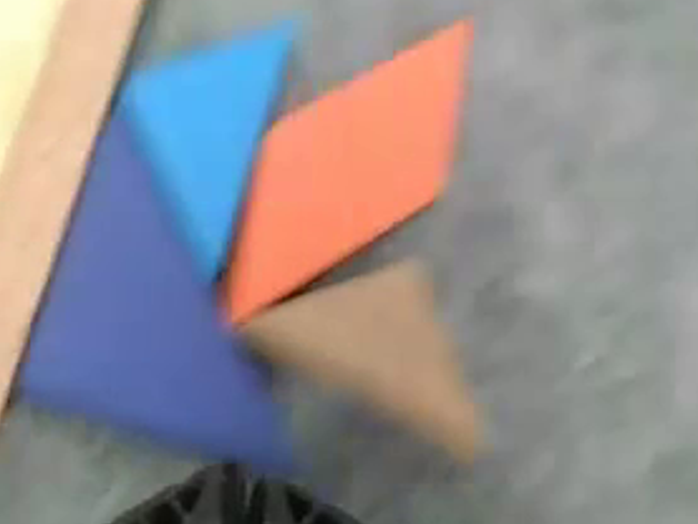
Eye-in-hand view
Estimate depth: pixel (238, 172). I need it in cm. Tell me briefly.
It's 19.1 centimeters away.
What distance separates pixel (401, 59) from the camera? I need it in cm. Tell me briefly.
Close to 21.3 centimeters.
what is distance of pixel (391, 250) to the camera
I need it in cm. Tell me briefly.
About 20.9 centimeters.
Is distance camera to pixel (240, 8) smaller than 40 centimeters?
Yes.
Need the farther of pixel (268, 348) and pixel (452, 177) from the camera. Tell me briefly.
Pixel (452, 177), by depth.
